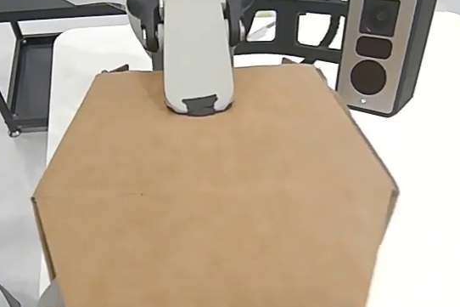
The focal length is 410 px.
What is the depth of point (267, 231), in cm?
8.6
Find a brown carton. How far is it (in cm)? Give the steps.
Position in the image: (210, 252)
Endpoints: (62, 289), (367, 287)
Size in pixels = sqrt((367 - 62)^2 + (289 - 287)^2) = 305 px
True size ≈ 5.6 cm
Depth = focal length * true size / size in pixels = 410 * 5.6 / 305 = 7.5 cm
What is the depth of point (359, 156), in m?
0.103
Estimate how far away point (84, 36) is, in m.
0.539
